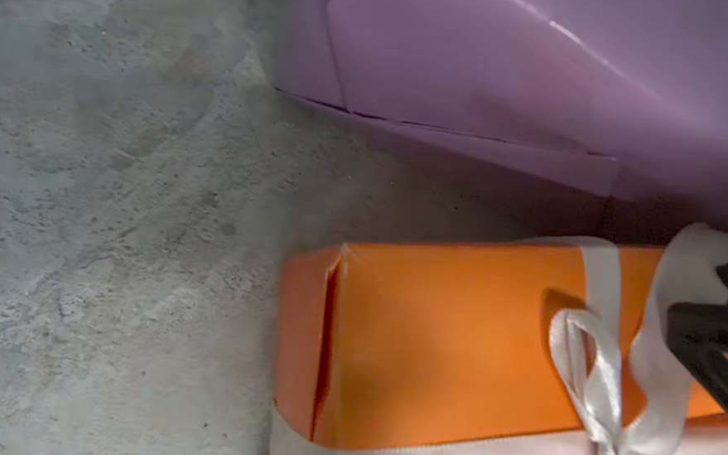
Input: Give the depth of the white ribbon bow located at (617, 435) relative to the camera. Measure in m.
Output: About 0.145 meters
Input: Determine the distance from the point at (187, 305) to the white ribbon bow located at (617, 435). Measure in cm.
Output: About 16.3 centimeters
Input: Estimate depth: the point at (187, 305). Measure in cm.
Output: About 22.8 centimeters
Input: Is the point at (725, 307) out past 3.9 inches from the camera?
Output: Yes
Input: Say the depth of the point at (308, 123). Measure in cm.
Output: About 24.4 centimeters
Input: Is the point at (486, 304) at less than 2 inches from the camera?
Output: No
